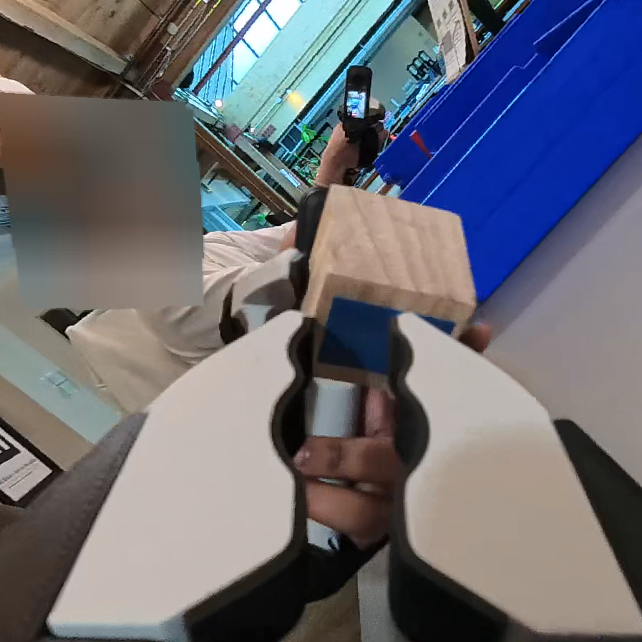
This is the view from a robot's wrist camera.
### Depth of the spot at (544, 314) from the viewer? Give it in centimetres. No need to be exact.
39

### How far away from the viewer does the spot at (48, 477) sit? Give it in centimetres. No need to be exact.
112

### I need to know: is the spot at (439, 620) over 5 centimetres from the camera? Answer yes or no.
yes

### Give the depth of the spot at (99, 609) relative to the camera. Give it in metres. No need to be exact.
0.07

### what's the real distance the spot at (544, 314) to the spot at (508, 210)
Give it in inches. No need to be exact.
5

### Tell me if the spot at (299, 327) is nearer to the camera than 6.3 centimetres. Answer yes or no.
no

